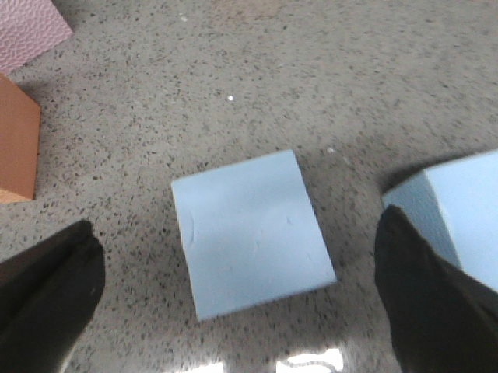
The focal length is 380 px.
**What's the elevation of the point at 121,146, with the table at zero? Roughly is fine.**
Around 0 cm

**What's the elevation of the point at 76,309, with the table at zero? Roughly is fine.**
Around 14 cm

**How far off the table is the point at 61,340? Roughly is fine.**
Around 14 cm

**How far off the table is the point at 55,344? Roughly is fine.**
Around 14 cm

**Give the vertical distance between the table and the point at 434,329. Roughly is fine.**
Around 14 cm

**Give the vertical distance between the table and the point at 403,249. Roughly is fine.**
Around 13 cm

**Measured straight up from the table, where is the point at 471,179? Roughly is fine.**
Around 6 cm

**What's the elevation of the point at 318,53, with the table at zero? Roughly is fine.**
Around 0 cm

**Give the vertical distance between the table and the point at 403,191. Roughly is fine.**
Around 3 cm

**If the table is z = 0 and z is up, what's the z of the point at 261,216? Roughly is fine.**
Around 6 cm

